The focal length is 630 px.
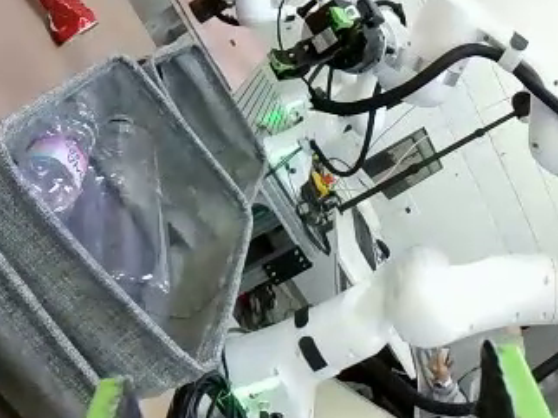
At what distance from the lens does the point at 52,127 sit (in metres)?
0.56

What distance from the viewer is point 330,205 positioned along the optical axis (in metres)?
2.31

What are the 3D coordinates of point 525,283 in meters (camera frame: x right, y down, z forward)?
(0.344, 0.104, 0.827)

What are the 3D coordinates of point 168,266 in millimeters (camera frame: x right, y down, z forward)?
(-112, 58, 634)

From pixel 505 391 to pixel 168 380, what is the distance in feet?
1.06

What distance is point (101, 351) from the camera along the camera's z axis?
0.40 m

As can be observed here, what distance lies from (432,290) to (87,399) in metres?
0.58

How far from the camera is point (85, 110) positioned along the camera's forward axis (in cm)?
60.9

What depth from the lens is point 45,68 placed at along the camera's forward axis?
63.4 cm

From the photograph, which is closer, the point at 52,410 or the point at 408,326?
the point at 52,410

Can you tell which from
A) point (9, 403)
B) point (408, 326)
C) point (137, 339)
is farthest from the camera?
point (408, 326)

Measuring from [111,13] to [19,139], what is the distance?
529 mm

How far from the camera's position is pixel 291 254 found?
79.63 inches

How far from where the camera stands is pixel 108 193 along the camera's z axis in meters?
0.62

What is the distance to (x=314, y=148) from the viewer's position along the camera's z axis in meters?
2.03

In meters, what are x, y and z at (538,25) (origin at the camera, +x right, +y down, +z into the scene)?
(1.462, -1.039, 3.245)

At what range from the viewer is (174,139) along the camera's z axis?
63.6 cm

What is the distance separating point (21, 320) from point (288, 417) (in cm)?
69.7

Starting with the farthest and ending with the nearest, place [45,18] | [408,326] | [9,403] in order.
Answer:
[408,326]
[45,18]
[9,403]

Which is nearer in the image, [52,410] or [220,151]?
[52,410]

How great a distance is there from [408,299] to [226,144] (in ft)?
1.20

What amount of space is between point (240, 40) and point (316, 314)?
63.83 inches

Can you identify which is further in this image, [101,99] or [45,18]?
[45,18]
